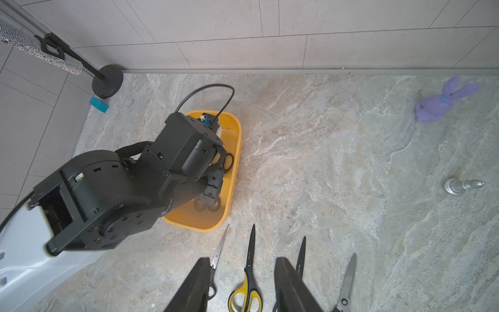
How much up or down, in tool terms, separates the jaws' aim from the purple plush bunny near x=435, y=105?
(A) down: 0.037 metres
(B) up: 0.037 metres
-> B
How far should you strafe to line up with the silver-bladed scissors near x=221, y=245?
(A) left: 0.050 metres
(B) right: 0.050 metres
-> A
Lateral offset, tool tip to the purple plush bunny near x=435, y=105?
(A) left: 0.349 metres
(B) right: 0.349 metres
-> B
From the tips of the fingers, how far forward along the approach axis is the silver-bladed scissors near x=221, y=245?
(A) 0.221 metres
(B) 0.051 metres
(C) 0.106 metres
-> A
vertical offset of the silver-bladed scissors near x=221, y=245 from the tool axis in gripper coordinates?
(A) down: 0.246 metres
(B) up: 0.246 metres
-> A
